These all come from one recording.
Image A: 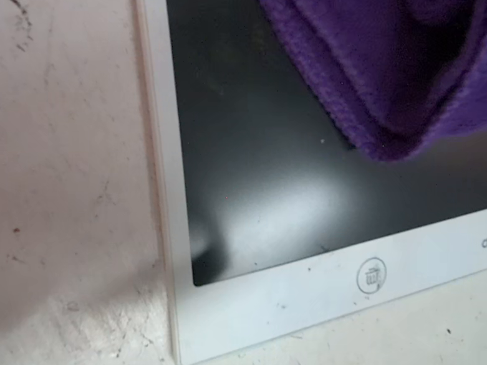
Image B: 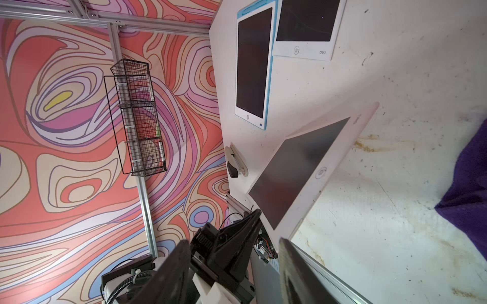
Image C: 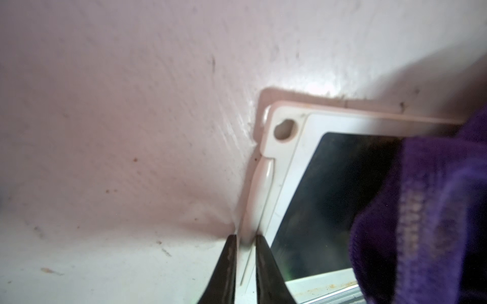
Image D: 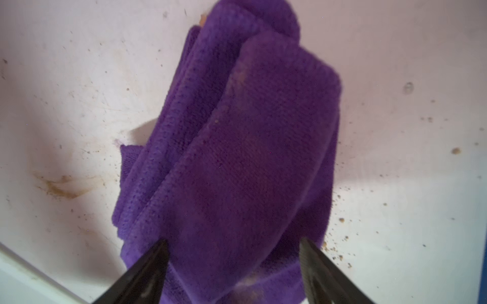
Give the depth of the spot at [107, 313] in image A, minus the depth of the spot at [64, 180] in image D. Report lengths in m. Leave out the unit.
-0.046

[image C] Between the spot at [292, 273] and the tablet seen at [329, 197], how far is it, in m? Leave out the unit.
0.086

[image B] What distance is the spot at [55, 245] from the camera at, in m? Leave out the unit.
0.636

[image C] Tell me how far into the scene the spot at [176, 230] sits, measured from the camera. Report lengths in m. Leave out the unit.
0.088

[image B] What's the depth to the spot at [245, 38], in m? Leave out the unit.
0.514

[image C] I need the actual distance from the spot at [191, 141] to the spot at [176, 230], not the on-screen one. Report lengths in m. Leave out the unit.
0.053

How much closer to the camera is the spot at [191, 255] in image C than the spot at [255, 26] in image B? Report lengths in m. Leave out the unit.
0.358

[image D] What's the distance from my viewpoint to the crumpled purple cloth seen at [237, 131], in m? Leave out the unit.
0.085

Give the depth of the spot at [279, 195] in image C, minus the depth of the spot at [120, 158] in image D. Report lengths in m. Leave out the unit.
-0.075

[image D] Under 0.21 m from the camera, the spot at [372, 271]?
Yes

